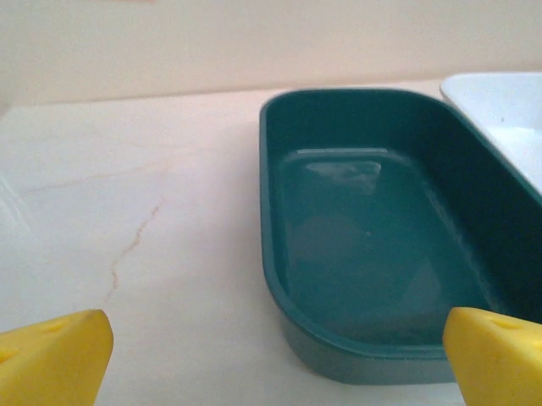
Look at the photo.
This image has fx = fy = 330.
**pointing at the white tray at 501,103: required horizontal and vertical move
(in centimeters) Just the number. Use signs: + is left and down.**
[-24.2, -1.5]

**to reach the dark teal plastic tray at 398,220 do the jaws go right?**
yes

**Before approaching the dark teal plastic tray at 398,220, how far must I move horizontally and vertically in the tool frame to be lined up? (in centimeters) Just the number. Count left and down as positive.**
[-9.9, 5.6]

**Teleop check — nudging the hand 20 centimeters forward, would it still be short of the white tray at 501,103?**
yes

